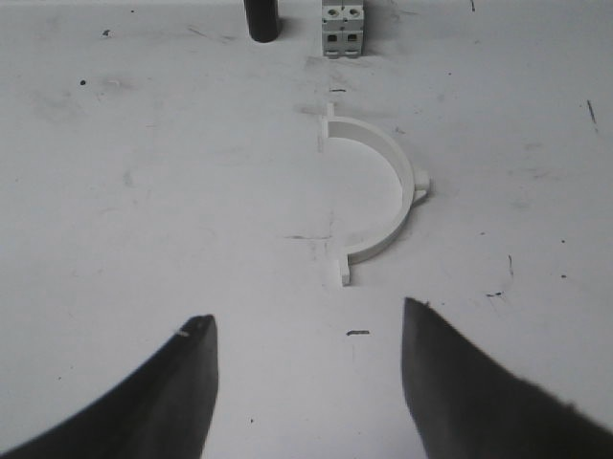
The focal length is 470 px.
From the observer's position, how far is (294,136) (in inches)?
15.75

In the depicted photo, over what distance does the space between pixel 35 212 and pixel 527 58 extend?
43.6cm

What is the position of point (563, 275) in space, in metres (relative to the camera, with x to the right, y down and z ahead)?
(0.181, 0.040, 0.331)

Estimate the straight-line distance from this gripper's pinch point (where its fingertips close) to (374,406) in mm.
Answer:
206

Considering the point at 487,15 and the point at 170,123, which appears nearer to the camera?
the point at 170,123

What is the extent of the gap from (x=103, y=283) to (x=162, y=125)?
0.477ft

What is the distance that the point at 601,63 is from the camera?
1.367 feet

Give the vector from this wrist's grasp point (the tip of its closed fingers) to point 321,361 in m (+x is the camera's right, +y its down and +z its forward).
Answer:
(0.009, 0.063, 0.196)

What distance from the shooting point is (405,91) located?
0.415 m

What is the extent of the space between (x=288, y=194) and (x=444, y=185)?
0.123 m

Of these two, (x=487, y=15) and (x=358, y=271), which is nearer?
(x=358, y=271)

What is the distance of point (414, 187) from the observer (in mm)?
355

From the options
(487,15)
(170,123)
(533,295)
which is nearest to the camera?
(533,295)

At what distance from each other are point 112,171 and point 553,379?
1.170 feet

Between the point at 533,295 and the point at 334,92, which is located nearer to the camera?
the point at 533,295

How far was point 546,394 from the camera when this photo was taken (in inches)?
11.69

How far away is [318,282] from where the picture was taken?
1.113 feet

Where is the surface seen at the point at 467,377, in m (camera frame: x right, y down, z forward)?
(0.028, 0.027, 0.081)

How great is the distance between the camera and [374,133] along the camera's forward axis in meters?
0.373

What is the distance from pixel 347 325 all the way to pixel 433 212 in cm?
11.0

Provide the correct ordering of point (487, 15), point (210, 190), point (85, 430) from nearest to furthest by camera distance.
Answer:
point (85, 430), point (210, 190), point (487, 15)

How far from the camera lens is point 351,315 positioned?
32.7 cm

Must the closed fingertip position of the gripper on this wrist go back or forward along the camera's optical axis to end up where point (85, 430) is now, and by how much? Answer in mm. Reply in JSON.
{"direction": "back", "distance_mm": 48}

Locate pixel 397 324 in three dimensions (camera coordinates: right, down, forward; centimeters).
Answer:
(6.4, 7.2, 32.2)

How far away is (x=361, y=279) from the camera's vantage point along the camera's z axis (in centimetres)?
33.8

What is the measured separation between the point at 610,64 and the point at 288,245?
0.326 meters

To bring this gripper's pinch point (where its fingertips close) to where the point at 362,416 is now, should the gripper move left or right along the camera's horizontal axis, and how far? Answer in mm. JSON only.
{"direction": "right", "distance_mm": 34}
